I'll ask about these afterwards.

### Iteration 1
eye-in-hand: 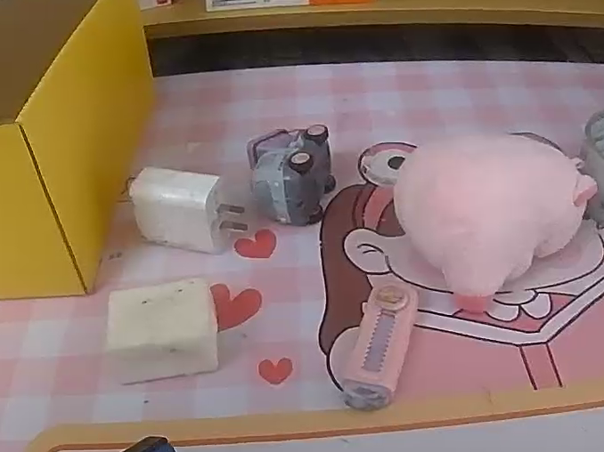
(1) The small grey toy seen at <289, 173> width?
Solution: approximately 0.050 m
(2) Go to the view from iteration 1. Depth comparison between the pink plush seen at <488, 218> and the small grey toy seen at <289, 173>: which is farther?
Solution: the small grey toy

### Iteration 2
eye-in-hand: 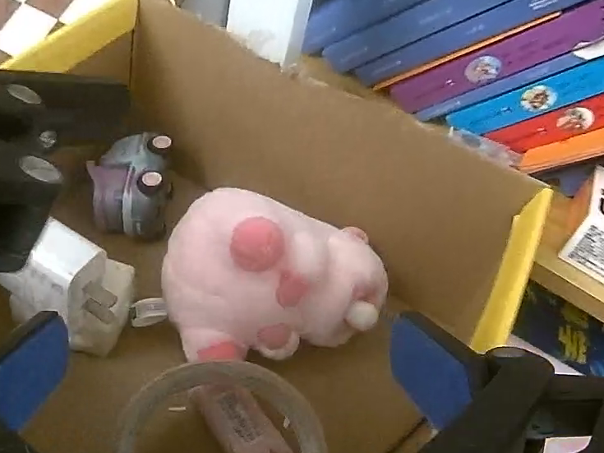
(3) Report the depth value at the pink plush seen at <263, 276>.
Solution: approximately 0.259 m
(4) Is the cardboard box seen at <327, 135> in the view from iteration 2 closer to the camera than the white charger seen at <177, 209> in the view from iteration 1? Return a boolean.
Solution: true
